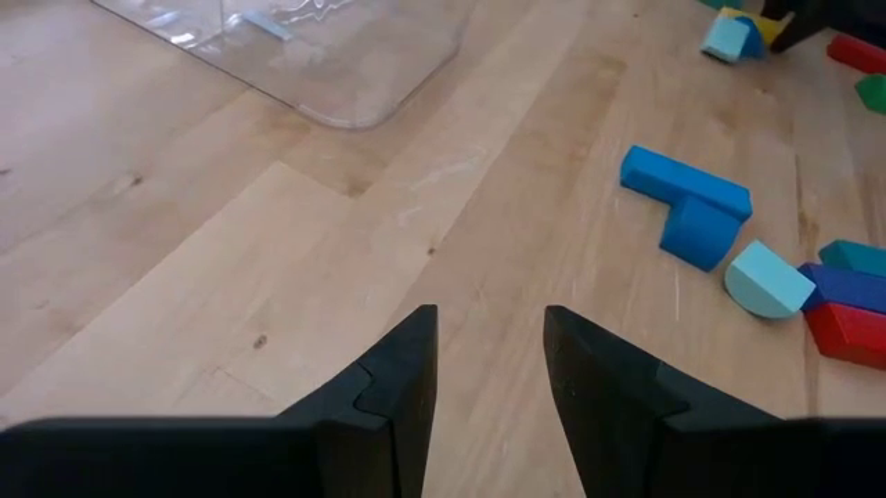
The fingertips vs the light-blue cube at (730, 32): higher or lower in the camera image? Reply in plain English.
The fingertips are lower in the camera image.
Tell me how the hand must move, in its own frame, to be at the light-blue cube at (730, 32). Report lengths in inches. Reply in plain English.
For the tool tip to get to the light-blue cube at (730, 32), move it 9.4 inches to the right, 4.2 inches up and 13.3 inches forward.
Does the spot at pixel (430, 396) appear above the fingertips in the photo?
No.
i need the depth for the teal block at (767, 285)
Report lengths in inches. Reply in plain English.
The range from the camera to the teal block at (767, 285) is 8.7 inches.
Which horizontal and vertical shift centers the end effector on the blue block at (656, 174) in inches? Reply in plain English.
To aim the arm at the blue block at (656, 174), jog it 4.4 inches to the right and 0.4 inches up.
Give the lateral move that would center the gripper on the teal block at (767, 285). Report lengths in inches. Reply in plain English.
Lining my fingers up with the teal block at (767, 285) takes a sideways move of 5.9 inches to the right.
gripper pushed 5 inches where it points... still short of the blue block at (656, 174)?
Yes
